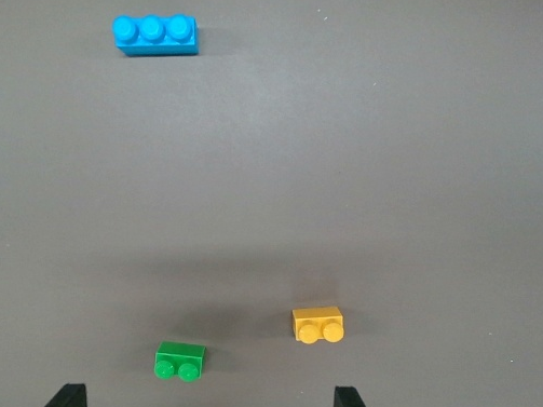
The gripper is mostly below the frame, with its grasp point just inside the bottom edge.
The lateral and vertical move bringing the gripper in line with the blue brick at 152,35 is 89 mm left and 265 mm up.
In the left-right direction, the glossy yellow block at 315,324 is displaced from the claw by 110 mm right.
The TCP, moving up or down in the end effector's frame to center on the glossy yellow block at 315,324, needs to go 84 mm down.
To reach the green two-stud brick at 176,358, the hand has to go left.
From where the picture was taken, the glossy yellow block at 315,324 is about 543 mm away.
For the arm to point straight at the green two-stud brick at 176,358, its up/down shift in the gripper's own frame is 134 mm down.
